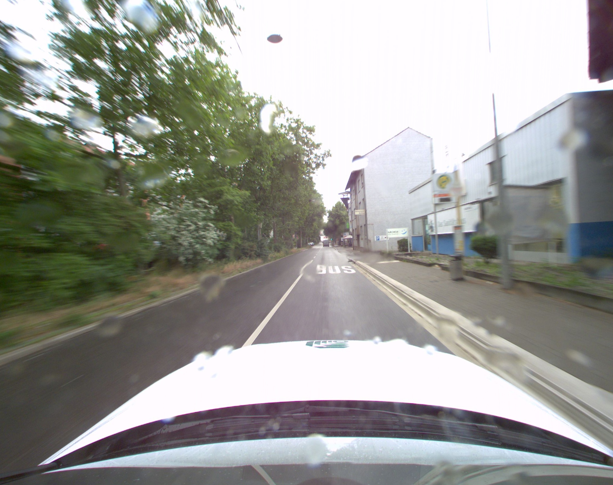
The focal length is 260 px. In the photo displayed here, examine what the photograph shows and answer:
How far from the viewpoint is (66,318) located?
5.42 m

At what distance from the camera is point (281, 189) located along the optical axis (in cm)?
2785

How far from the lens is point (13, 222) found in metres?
4.90

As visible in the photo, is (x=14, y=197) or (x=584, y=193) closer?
(x=14, y=197)

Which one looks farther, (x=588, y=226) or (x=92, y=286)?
(x=588, y=226)

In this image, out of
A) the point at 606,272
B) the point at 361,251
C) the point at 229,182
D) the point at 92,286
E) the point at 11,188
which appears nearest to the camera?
the point at 11,188

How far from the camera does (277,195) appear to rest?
25207 mm

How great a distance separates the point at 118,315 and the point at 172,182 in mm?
9355

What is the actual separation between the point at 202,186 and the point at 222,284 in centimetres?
856

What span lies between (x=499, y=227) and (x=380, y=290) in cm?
358

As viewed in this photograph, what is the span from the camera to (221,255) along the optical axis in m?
15.6

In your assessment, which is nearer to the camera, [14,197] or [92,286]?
[14,197]

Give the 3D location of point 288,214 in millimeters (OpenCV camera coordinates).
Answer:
(-2540, -4116, 39651)

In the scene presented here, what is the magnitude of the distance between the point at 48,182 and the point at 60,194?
2.69 ft

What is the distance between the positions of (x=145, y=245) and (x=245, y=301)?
3.42 m

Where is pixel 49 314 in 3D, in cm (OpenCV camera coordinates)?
(-488, 135, 534)

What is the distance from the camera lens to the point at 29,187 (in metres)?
5.17

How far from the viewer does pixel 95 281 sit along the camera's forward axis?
6579 mm

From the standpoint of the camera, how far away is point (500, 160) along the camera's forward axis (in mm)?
6051

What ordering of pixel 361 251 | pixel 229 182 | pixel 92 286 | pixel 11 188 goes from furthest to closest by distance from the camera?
1. pixel 361 251
2. pixel 229 182
3. pixel 92 286
4. pixel 11 188

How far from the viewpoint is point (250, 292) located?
28.0 ft

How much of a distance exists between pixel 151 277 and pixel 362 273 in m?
8.54

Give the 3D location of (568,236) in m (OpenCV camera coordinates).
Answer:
(8.05, -0.18, 7.45)
